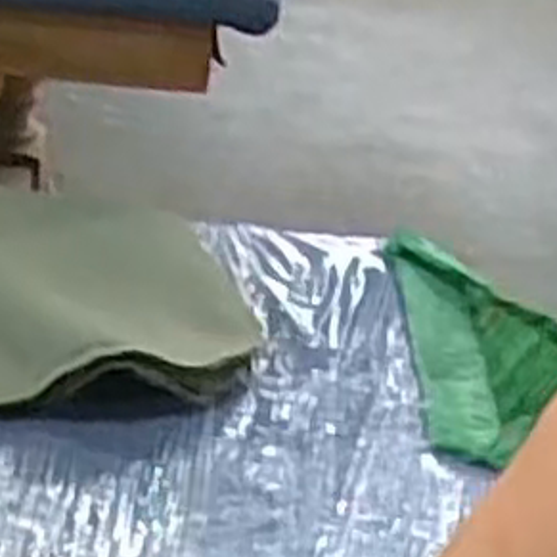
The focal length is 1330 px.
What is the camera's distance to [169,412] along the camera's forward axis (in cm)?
86.8

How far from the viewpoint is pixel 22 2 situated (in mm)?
1170

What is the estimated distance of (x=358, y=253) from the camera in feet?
3.49

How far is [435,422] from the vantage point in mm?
911

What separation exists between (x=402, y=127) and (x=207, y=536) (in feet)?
6.26

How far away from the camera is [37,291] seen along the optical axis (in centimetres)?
87.3

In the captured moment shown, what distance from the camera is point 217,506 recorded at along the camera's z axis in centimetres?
81.2

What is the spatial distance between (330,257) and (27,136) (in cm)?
132.7

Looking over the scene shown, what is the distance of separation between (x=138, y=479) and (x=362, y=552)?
0.468 ft

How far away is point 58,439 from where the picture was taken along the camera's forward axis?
835 mm

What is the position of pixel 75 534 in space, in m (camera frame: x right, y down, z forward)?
(-0.119, 0.150, 0.775)

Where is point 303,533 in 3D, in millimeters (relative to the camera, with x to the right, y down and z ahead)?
(14, 151, 798)

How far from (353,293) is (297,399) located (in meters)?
0.14

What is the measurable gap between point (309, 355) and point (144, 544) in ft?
0.73

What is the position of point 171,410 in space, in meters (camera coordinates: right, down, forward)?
(-0.070, 0.086, 0.868)

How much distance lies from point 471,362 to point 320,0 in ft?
6.79

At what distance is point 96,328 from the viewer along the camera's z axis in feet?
2.81

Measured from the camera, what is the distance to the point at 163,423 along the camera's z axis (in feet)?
2.83
